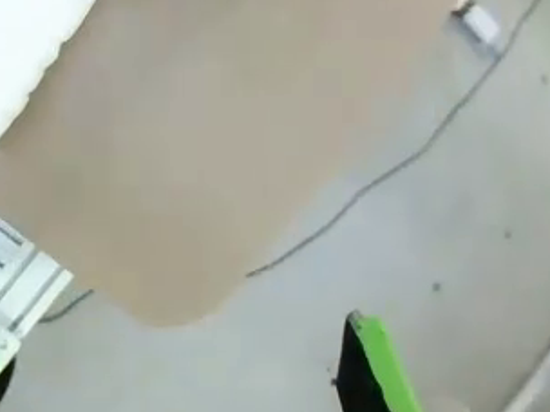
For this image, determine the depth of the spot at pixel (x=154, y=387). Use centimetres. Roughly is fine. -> It's about 148 cm away.
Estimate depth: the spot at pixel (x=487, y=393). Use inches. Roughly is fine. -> 70 in or so.
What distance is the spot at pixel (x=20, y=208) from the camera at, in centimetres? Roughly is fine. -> Roughly 45 cm.
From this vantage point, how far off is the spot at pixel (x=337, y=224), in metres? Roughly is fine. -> Approximately 1.54 m.
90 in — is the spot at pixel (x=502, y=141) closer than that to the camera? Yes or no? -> yes
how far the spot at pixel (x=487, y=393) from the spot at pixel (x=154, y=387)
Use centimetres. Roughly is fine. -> approx 95 cm
